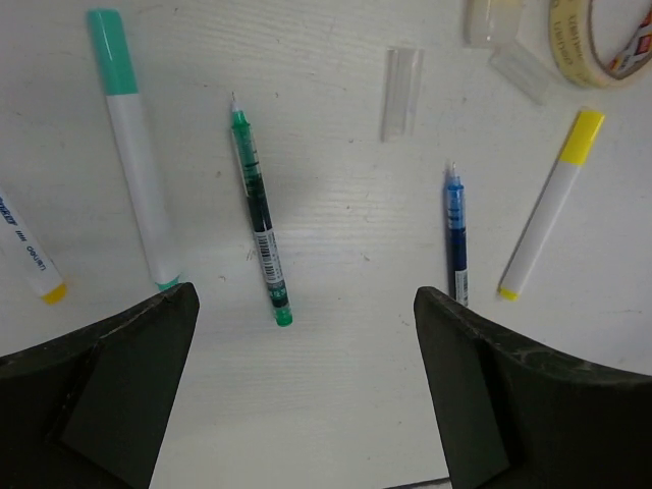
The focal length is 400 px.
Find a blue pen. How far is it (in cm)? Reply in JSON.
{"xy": [455, 204], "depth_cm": 22.4}
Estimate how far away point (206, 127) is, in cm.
18.1
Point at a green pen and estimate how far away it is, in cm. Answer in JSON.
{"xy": [248, 155], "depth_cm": 18.4}
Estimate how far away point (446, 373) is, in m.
0.11
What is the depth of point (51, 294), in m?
0.18
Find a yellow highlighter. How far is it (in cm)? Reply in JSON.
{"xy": [589, 121], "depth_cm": 22.7}
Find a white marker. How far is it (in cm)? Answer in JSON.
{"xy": [107, 31], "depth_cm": 15.2}
